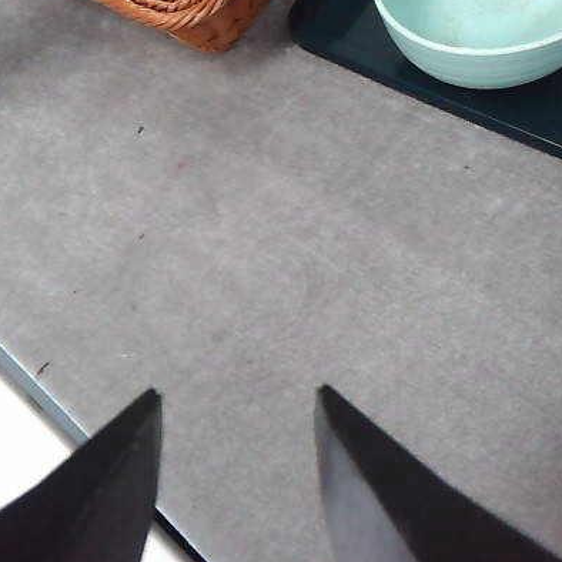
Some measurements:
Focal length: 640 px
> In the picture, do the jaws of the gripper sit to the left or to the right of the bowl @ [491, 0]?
left
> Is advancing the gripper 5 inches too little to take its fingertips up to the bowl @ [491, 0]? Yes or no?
Yes
